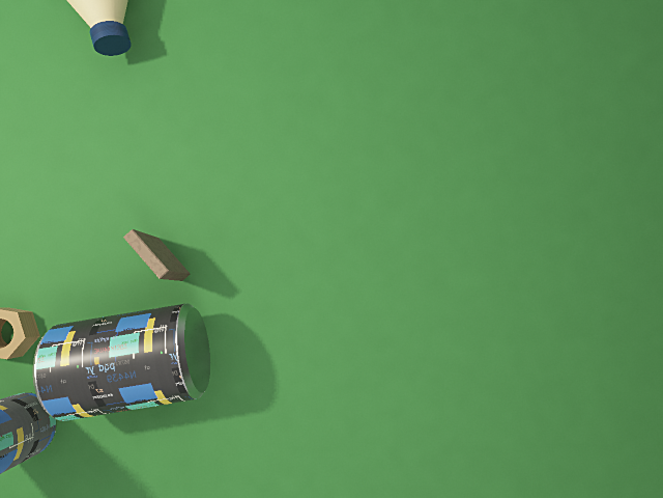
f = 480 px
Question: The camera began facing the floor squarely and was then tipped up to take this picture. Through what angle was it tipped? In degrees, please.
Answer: 5

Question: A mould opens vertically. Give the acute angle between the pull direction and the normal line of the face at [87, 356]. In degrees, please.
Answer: 16

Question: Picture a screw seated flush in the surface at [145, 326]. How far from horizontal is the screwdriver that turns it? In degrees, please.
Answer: 48

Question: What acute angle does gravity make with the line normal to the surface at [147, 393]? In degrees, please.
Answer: 40

